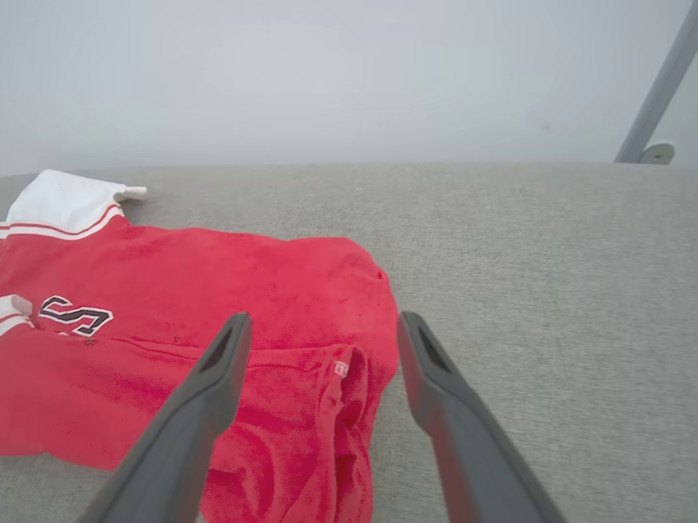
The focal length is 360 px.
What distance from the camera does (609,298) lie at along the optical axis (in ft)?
0.865

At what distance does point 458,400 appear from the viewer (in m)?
0.076

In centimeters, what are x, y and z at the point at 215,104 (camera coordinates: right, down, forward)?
(-20.2, -23.8, 52.6)

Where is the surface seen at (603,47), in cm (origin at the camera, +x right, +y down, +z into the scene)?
(30.1, -25.4, 44.0)

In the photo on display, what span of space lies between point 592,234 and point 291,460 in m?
0.287

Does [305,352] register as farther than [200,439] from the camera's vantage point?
Yes

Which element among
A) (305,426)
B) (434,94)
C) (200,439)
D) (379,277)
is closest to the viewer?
(200,439)

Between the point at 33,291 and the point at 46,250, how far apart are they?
0.153ft

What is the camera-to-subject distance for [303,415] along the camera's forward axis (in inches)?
7.71

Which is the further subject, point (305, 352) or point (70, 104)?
point (70, 104)

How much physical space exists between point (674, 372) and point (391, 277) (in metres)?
0.181

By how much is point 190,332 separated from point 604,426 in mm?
262

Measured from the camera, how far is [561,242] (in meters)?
0.300

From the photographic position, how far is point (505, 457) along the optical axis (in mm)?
64

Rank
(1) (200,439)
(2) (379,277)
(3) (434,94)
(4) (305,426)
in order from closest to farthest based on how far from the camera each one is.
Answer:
(1) (200,439) < (4) (305,426) < (2) (379,277) < (3) (434,94)

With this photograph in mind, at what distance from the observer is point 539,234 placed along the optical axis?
30.8cm

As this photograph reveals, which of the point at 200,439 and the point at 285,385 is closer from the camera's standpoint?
the point at 200,439

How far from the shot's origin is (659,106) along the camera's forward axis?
491mm

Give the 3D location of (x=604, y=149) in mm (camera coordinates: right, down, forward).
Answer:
(364, -161, 537)

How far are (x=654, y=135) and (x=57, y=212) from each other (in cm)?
76.4

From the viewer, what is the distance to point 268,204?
1.163ft

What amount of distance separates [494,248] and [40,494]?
35.7 centimetres

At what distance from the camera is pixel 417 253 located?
0.297m
